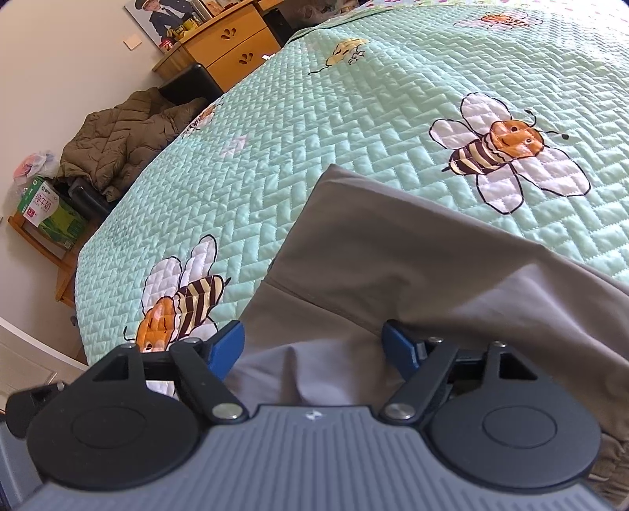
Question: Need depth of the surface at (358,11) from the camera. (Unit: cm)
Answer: 65.1

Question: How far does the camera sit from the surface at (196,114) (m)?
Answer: 1.014

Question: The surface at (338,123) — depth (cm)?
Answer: 29.3

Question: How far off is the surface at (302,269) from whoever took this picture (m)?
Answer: 0.171

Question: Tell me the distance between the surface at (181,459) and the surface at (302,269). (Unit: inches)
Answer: 5.3

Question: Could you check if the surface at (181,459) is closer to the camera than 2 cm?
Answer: no

